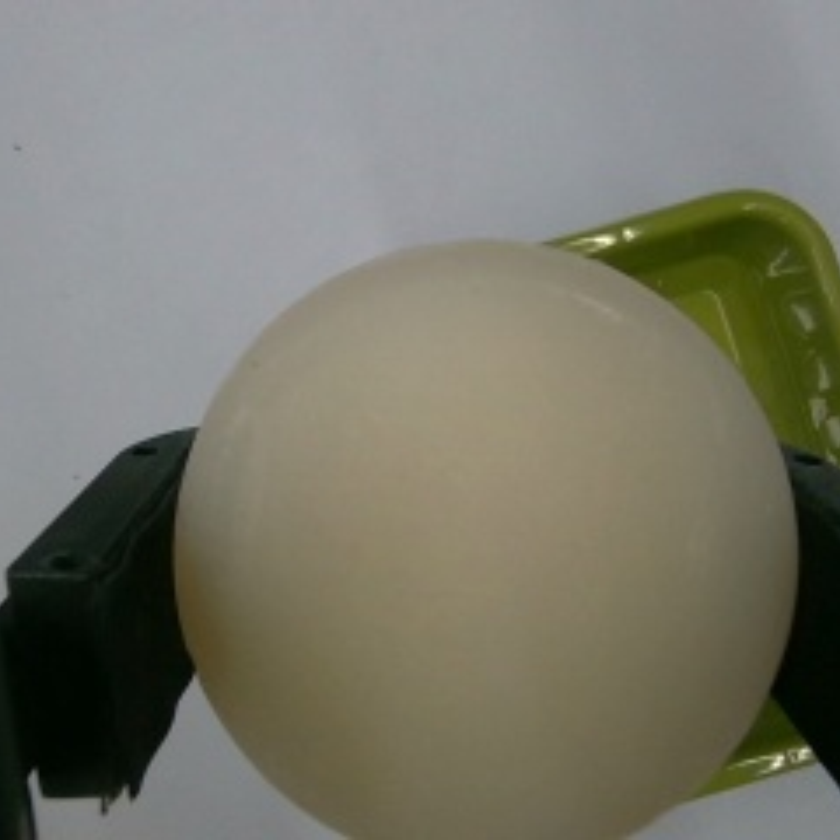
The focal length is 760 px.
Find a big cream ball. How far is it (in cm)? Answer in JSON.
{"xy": [488, 516], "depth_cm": 6.8}
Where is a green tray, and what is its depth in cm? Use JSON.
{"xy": [729, 253], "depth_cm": 19.0}
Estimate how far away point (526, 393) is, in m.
0.069
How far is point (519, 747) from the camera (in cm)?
6.9
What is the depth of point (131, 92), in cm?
22.0
